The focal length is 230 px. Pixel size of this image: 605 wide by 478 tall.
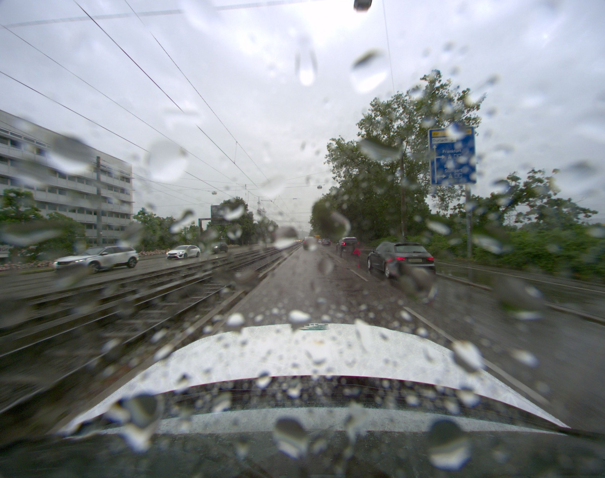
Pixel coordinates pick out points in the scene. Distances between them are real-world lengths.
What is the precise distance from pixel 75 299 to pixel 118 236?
68923mm

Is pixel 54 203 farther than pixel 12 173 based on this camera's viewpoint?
Yes

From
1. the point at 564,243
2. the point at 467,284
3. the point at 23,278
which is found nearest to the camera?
the point at 467,284

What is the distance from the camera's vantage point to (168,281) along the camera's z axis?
30.7 ft

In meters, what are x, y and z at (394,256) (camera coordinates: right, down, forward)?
(3.04, 0.63, 7.83)

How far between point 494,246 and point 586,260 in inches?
145

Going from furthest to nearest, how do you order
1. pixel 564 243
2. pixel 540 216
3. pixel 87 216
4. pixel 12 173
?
pixel 87 216 > pixel 12 173 > pixel 540 216 > pixel 564 243

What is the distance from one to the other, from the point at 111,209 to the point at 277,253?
190 ft

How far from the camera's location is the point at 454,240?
50.6ft

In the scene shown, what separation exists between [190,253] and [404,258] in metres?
23.0

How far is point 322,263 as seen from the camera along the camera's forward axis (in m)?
13.2

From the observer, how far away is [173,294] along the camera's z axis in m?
7.10

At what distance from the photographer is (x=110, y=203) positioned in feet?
192

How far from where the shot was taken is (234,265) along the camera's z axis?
48.3 ft

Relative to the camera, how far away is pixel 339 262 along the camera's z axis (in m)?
13.8

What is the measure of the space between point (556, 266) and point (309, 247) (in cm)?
2430

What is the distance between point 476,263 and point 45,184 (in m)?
69.0

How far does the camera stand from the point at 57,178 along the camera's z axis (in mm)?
46389

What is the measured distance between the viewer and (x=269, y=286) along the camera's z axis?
22.9ft

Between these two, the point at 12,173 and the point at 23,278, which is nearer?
the point at 23,278

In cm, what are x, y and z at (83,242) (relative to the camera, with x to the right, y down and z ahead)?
(-3561, 79, 3611)

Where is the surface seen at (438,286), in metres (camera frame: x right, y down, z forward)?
(4.22, 1.55, 7.22)

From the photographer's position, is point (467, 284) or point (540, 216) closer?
point (467, 284)
